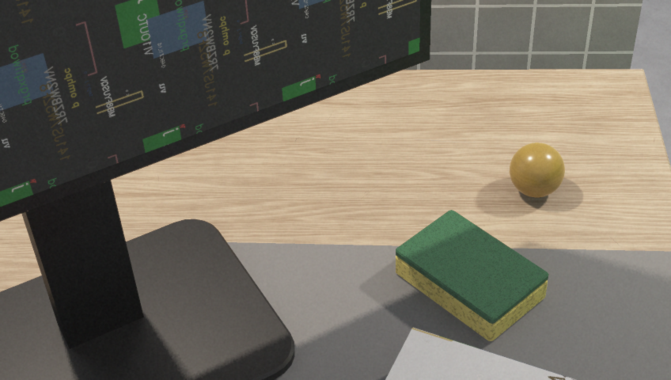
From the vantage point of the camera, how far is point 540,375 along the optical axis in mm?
675

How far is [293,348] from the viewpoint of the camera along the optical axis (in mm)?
734

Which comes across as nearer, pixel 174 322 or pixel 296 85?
pixel 296 85

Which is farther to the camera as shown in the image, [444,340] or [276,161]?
[276,161]

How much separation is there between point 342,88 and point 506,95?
0.913 ft

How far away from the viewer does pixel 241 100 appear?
671mm

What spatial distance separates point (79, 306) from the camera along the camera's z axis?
720 millimetres

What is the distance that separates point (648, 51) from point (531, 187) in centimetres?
184.0

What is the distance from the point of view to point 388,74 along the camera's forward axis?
724mm

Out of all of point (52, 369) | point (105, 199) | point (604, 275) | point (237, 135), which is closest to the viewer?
point (105, 199)

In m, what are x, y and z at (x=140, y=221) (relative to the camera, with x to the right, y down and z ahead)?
(-0.154, 0.025, 0.846)

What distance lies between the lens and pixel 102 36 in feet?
1.946

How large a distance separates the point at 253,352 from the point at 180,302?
0.238 ft

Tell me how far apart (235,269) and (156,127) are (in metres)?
0.172

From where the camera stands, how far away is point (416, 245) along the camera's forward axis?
777 mm

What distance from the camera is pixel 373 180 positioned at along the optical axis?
0.871 m

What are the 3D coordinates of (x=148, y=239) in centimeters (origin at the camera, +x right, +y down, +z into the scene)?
(-14.2, 3.7, 81.4)
